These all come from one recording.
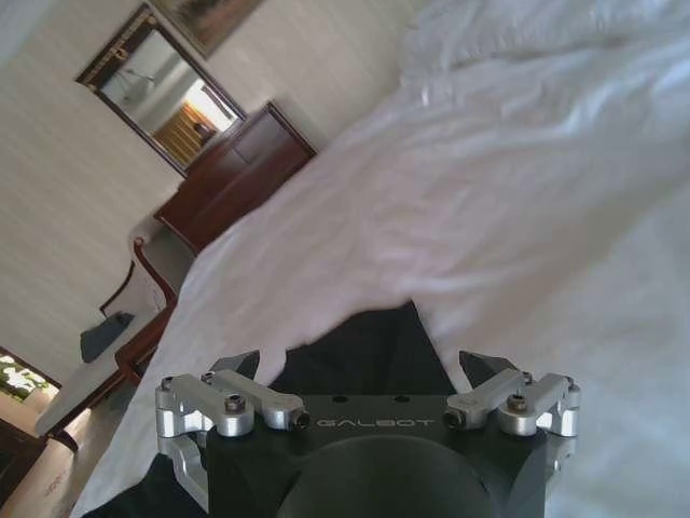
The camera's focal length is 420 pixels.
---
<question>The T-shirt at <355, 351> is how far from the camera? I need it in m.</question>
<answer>0.452</answer>
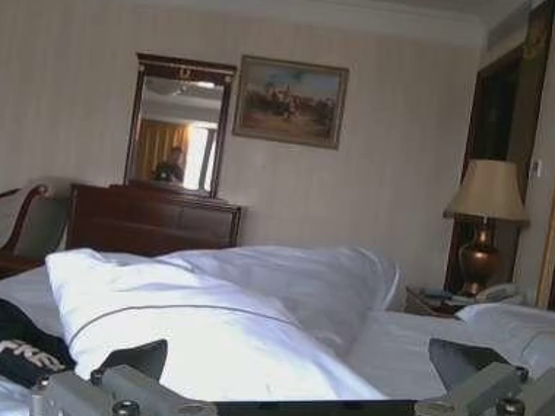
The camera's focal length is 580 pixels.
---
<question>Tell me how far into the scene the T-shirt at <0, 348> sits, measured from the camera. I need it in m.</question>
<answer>0.961</answer>
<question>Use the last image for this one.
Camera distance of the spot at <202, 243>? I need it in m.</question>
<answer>3.740</answer>
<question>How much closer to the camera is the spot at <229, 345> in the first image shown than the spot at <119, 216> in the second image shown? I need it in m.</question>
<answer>3.032</answer>
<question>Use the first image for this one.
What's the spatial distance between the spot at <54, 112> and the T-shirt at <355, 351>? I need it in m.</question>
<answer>3.460</answer>
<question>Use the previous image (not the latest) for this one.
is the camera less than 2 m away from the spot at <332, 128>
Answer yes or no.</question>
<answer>No.</answer>
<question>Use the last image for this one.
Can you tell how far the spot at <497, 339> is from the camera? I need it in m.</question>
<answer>1.950</answer>
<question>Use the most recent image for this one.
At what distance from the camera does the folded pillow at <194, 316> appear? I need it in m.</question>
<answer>0.833</answer>
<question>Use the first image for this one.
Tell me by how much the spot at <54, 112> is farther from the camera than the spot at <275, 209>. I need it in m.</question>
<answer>1.773</answer>
